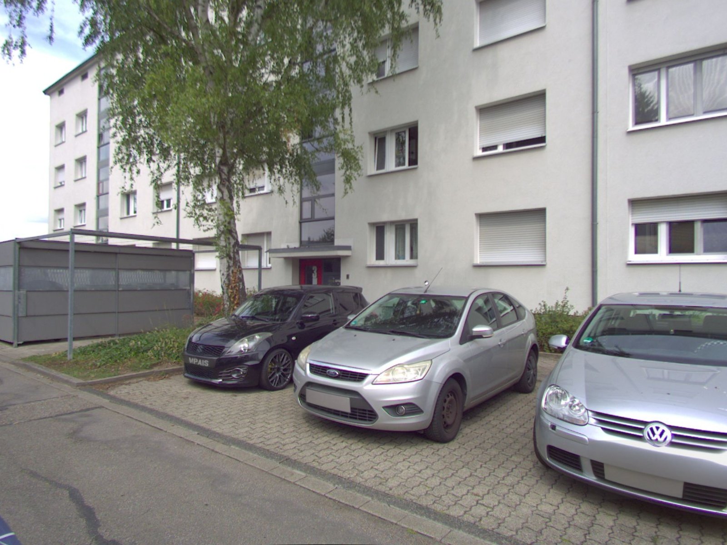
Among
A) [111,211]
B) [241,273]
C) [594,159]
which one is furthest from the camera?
[111,211]

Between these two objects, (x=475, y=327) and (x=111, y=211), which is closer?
(x=475, y=327)

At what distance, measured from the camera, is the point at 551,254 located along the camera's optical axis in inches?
432

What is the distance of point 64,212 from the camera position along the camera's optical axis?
27724 millimetres

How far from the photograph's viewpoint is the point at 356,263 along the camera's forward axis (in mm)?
14211

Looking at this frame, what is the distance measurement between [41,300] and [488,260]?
35.5ft

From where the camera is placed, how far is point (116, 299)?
11.0 m

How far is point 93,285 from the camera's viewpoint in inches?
418

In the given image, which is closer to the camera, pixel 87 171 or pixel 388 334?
pixel 388 334

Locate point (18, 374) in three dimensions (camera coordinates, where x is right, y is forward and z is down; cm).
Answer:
(-560, 694, 162)

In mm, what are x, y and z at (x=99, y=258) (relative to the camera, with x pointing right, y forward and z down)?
(-6544, 10753, -344)

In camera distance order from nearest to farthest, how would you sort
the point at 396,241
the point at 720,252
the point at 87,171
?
the point at 720,252
the point at 396,241
the point at 87,171

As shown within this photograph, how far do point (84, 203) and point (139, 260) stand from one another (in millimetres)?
18453

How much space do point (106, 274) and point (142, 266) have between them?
96cm

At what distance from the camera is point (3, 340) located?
9.50 m

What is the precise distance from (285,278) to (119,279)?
598cm

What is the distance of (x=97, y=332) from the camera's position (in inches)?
422

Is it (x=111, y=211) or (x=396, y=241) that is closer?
(x=396, y=241)

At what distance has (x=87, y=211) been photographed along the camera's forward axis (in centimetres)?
2571

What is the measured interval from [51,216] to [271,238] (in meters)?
21.7

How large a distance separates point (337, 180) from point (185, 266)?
17.9ft

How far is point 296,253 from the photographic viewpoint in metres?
14.7

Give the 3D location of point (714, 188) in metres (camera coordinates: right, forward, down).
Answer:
(6.73, 9.31, -1.58)
